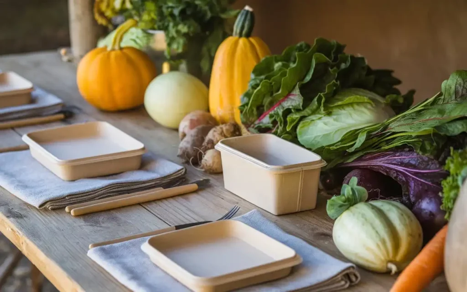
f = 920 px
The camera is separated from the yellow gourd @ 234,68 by 148.3 centimetres.
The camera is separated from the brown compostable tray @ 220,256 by 105.2 centimetres.
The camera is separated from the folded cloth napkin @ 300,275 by 102.3 centimetres.
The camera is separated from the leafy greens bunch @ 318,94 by 126.4 centimetres.
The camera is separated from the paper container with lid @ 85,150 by 136.0 centimetres.
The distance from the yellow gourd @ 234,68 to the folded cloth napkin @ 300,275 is 53.7 centimetres.
